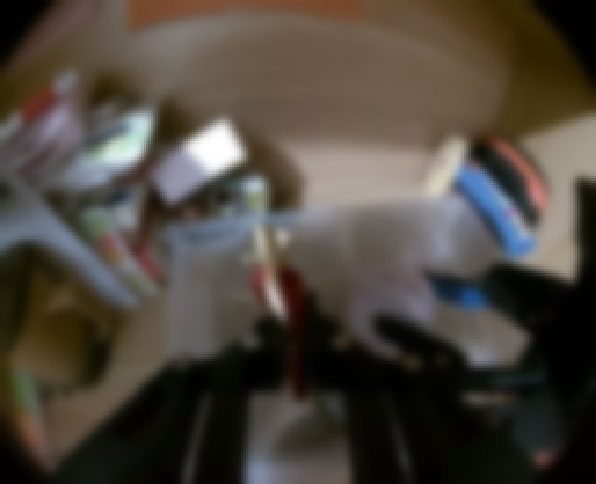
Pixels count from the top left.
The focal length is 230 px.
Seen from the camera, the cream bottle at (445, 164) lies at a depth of 0.264 m.
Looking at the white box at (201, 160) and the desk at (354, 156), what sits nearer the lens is the white box.
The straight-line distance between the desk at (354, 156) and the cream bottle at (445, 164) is 0.141 m.
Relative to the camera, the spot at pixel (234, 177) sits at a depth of 0.191 m.
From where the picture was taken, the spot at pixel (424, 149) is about 0.283 m away.
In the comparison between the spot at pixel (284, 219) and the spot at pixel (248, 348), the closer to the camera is the spot at pixel (248, 348).
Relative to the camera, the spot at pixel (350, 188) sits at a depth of 0.294 m.
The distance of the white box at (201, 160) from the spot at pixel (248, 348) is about 0.129 m.
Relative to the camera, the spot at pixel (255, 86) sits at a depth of 0.172 m.
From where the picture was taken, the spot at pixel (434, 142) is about 0.276 m away.
